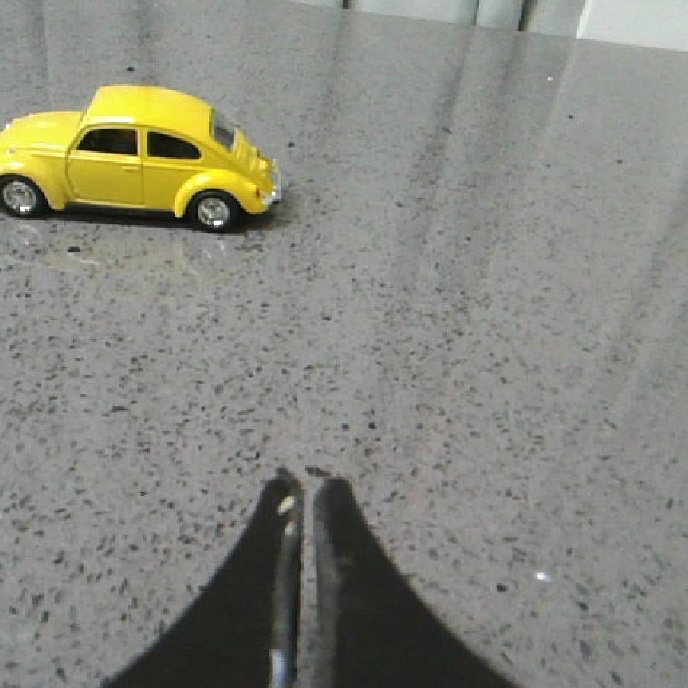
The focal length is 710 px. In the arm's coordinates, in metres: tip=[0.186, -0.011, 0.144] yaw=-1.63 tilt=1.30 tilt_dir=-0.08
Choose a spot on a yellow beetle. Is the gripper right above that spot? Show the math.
Yellow beetle: pixel (130, 156)
Where the gripper would land: (295, 670)
Offset right in the image ≈ -0.060 m
Offset up in the image ≈ 0.169 m
Image right, in the arm's axes = (cos(yaw), sin(yaw)) = (cos(-1.63), sin(-1.63)) = (-0.059, -0.998)
Image up, in the arm's axes = (-sin(yaw), cos(yaw)) = (0.998, -0.059)
Move = offset right * image right + offset up * image up = -0.060 * (-0.059, -0.998) + 0.169 * (0.998, -0.059) = (0.172, 0.050) m
Goal = tip + move = (0.186, -0.011) + (0.172, 0.050) = (0.358, 0.039) m
Distance to move = sqrt(0.172^2 + 0.050^2) = 0.179 m
Lined up (within 0.02 m)? 0.179 >= 0.02, so no
